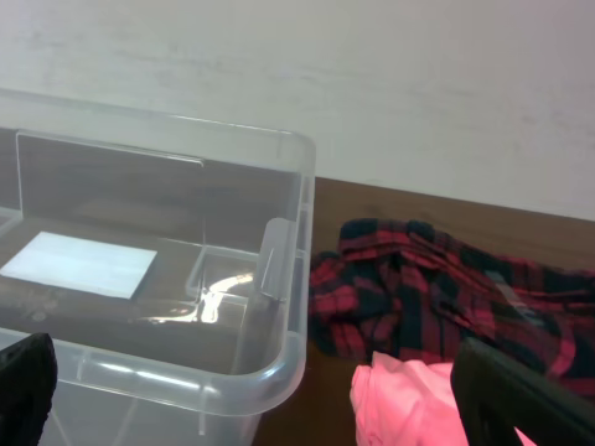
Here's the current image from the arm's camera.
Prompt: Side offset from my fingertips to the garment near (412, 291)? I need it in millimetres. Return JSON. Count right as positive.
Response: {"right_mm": 126}

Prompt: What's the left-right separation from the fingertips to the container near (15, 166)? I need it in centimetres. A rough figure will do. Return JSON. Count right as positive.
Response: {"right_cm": -24}

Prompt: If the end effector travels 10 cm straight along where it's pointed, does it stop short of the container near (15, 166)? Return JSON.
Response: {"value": true}

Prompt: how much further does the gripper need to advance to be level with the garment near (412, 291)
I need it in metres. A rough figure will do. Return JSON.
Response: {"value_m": 0.20}

